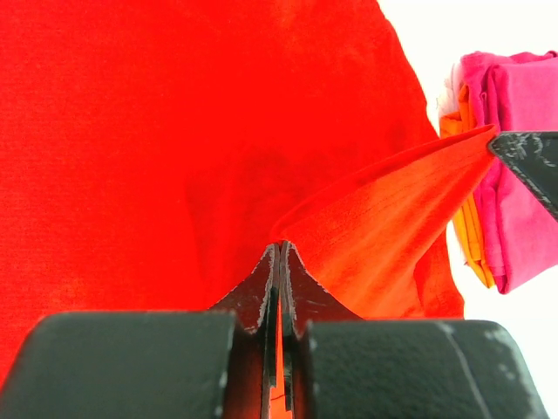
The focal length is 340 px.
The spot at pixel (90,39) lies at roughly 196 mm from the camera.
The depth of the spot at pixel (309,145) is 268 mm.
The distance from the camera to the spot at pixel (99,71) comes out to 200 mm.
